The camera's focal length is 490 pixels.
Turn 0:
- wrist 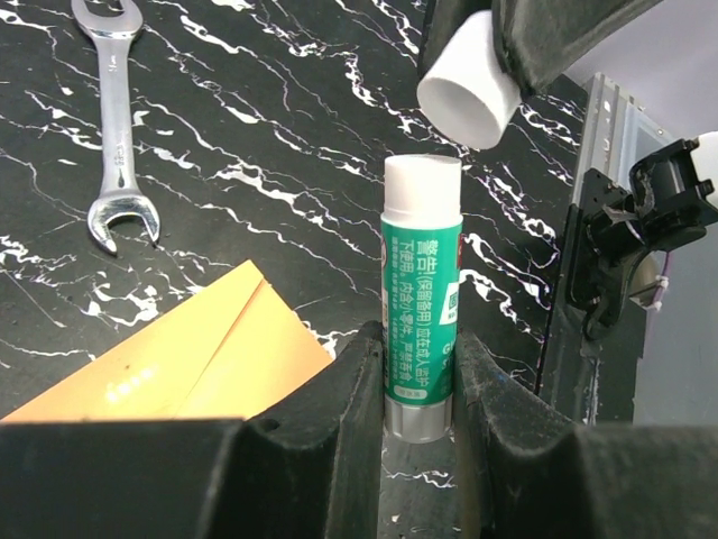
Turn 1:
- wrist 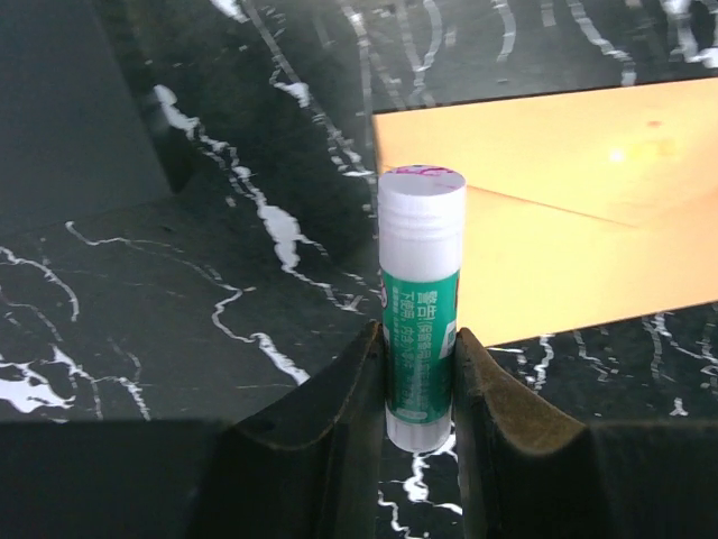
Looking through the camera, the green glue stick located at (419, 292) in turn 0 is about 112 millimeters away.
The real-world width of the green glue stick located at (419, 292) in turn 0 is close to 18 millimeters.
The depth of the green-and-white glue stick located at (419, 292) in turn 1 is 111 millimeters.
